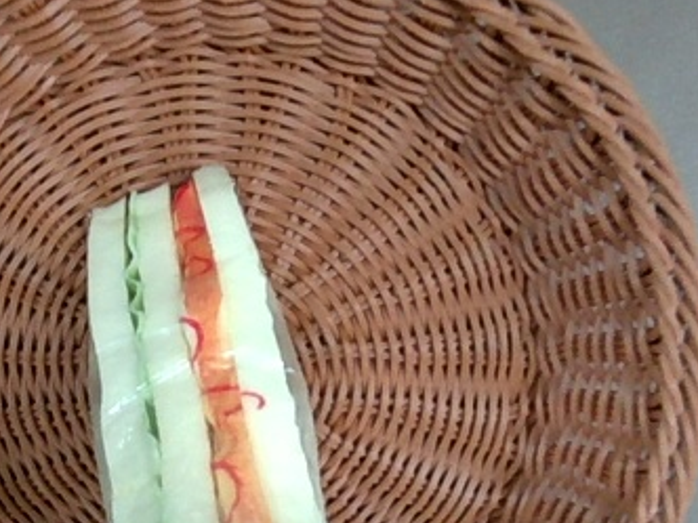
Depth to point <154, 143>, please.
27.1 centimetres
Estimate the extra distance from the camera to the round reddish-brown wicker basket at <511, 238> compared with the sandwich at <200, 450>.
9.5 centimetres
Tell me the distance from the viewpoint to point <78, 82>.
27.0 centimetres
